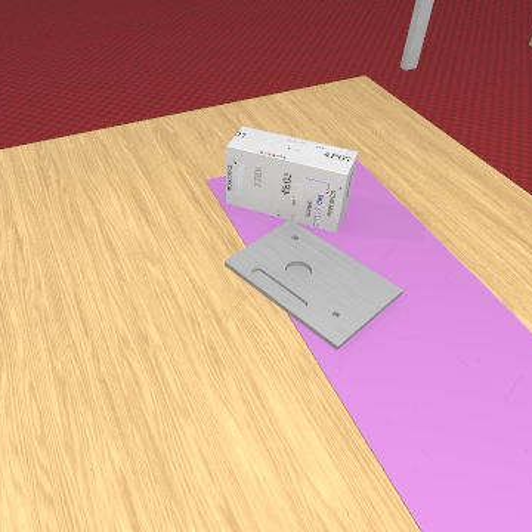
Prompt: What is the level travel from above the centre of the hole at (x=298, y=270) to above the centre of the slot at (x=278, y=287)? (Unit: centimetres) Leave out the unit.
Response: 4

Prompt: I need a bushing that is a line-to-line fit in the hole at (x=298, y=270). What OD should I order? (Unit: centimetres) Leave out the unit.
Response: 3

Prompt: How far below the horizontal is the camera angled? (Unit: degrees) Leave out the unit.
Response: 44

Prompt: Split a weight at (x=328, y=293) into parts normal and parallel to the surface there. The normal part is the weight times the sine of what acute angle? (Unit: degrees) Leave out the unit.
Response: 90

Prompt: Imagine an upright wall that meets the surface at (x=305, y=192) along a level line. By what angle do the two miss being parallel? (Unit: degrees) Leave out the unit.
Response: 0

